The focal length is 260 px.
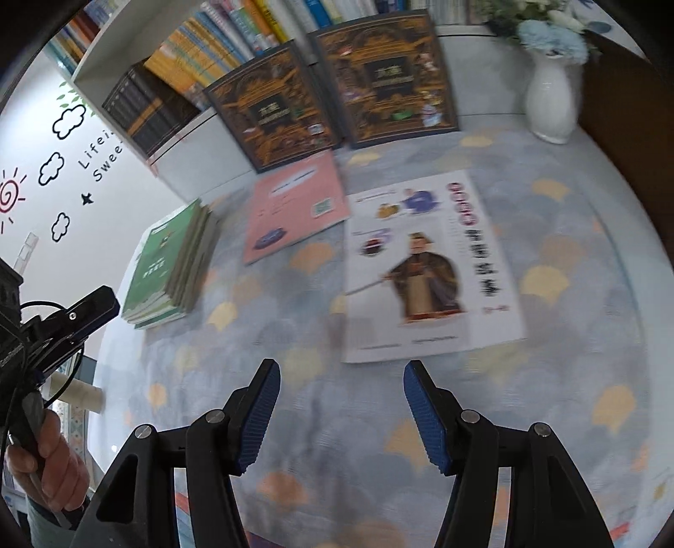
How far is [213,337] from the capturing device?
1.046ft

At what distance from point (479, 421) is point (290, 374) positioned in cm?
21.2

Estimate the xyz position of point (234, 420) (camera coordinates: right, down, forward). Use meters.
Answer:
(-0.034, 0.038, 0.071)

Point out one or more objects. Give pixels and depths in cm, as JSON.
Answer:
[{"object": "green cover", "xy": [169, 266], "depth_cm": 34.7}, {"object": "pink book", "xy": [291, 211], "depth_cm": 37.2}]

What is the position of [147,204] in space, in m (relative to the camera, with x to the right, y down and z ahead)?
(-1.388, -0.678, 1.400)

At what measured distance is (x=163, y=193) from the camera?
1.530 meters

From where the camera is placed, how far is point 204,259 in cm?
41.1

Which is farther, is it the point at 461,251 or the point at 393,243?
the point at 393,243

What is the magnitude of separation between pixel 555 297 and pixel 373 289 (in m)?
0.186

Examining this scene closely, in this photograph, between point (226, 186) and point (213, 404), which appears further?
point (226, 186)

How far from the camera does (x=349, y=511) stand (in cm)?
17.1

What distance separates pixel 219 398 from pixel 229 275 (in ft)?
0.590

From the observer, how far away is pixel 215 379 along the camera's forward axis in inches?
11.32

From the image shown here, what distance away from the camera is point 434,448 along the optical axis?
0.069m

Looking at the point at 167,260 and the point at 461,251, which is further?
the point at 167,260

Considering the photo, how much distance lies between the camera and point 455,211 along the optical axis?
26.7cm

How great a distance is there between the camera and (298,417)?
230 millimetres

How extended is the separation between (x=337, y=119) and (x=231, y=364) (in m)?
0.422
